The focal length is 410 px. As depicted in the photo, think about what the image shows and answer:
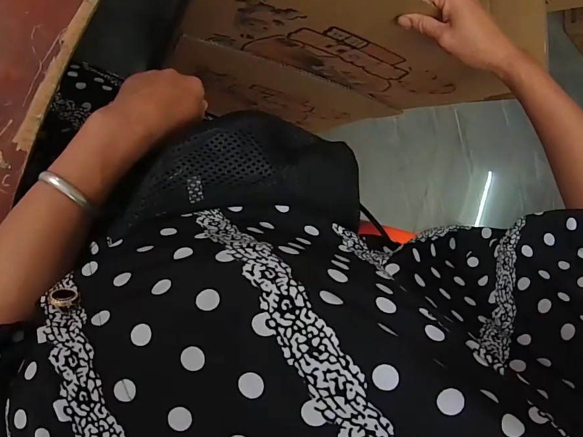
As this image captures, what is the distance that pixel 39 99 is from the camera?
28.0cm

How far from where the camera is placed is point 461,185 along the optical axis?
4.496 ft

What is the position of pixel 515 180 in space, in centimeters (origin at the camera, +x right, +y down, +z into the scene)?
(92.6, -17.0, 150.2)

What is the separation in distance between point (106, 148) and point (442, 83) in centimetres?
46.7

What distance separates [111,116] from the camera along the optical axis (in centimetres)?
29.1

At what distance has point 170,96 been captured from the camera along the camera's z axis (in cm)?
33.1

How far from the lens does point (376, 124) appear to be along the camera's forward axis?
119.6cm

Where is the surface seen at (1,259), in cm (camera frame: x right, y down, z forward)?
(-20.3, 2.5, 23.5)

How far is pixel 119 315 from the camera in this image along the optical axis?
0.179 metres

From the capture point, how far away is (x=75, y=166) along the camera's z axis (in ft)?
0.887

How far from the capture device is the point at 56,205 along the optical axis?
0.851 feet

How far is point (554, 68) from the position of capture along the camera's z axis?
164.2 cm

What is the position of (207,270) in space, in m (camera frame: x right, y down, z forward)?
(-0.040, 0.025, 0.190)
